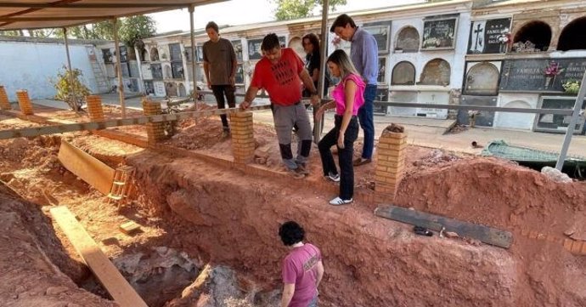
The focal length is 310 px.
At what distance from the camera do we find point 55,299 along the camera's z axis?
217 centimetres

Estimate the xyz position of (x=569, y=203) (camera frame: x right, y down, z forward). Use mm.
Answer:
(2766, 501, 3064)

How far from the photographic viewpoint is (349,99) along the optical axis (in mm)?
3018

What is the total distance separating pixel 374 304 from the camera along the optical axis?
136 inches

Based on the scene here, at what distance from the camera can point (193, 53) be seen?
6371 millimetres

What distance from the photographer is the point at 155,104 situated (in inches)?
246

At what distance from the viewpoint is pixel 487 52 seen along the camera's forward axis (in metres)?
10.1

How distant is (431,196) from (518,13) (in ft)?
30.0

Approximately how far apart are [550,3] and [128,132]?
1234 centimetres

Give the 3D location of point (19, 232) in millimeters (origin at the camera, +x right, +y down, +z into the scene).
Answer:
(-2819, 815, 3162)

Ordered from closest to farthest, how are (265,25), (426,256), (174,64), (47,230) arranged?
1. (426,256)
2. (47,230)
3. (265,25)
4. (174,64)

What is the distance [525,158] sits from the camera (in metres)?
4.40

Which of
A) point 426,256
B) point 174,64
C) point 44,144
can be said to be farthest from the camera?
point 174,64

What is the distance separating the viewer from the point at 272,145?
5359 mm

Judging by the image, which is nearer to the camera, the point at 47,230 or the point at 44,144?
the point at 47,230

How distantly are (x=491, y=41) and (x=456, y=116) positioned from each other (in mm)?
2624

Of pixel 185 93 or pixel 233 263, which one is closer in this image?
pixel 233 263

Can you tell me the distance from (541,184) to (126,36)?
22.7 m

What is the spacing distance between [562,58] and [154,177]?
38.1ft

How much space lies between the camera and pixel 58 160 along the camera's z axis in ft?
25.2

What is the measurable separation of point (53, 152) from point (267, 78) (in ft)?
24.3

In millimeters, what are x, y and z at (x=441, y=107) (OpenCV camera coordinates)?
(1971, -610, 4074)

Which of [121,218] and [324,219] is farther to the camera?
[121,218]
